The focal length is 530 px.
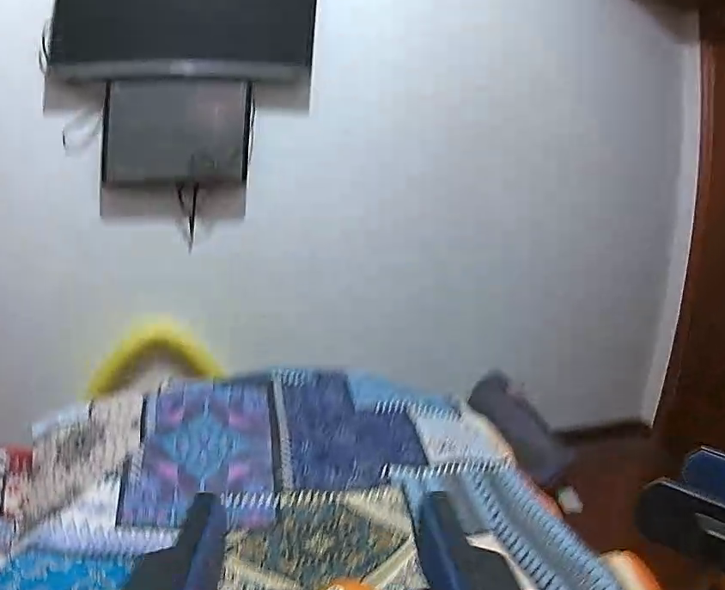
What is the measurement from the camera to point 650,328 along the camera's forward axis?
7.058 feet

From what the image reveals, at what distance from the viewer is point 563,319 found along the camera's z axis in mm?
1954

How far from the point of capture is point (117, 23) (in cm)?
117.5

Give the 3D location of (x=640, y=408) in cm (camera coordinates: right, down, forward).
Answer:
(135.3, 49.8, 226.2)

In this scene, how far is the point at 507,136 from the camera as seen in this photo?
5.583ft

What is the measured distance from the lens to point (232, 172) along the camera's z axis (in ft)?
4.477

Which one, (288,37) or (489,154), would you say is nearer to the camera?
(288,37)

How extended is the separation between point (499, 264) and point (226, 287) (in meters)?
0.921

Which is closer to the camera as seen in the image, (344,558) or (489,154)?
(344,558)

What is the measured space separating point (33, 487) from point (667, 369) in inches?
94.22

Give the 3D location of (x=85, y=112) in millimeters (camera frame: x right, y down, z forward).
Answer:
(-747, -533, 1261)

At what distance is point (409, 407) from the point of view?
83.6cm

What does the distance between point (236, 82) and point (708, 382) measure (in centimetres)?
208.2

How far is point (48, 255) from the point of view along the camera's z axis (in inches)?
51.14

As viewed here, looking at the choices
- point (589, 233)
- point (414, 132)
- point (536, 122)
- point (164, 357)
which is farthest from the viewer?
point (589, 233)

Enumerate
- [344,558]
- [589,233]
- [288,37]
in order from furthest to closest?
[589,233] → [288,37] → [344,558]

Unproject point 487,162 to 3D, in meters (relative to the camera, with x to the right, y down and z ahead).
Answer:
(0.416, -0.449, 1.698)

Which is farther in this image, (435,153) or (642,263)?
(642,263)

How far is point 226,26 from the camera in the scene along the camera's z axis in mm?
1279

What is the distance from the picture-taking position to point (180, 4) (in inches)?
48.13

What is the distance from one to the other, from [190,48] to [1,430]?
1.258 m

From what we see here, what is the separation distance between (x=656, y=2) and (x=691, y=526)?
251.9 cm

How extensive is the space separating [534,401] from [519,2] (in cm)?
151.3
